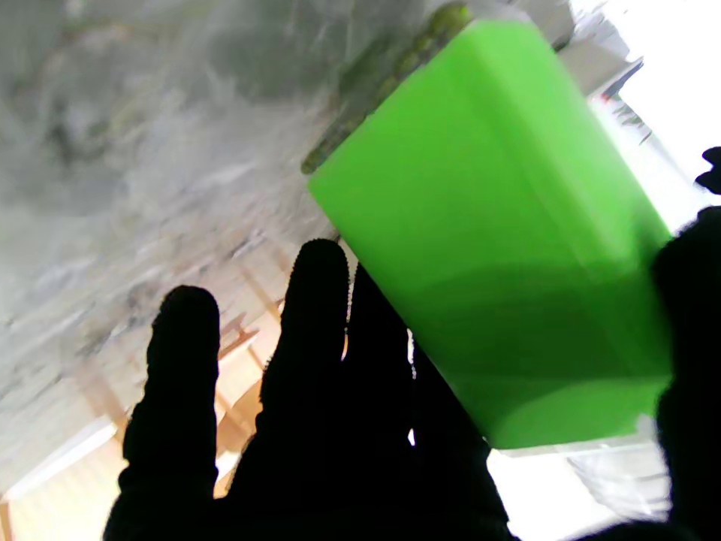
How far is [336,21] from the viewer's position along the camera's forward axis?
0.279 ft

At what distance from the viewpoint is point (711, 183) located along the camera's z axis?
300 mm

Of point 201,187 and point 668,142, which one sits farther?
point 668,142

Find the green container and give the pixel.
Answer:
(496, 248)

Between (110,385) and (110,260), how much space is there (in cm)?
20.7

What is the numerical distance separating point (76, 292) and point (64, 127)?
0.07 metres

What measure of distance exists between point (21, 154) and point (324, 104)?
75mm

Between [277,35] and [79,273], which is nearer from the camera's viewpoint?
[277,35]

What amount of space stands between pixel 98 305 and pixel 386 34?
123mm

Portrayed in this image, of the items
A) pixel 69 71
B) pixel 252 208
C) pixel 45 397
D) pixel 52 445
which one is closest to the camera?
pixel 69 71

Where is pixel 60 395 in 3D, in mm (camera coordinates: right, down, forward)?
(-155, 65, 211)

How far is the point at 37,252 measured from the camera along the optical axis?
87 mm

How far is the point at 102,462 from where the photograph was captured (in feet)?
1.50

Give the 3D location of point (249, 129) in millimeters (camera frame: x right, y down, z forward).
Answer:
(-27, -35, 101)

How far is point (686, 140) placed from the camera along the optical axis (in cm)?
91.5

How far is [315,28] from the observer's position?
0.08 m

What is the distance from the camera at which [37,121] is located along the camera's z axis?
5.8 cm

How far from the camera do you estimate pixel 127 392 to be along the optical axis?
0.36 m
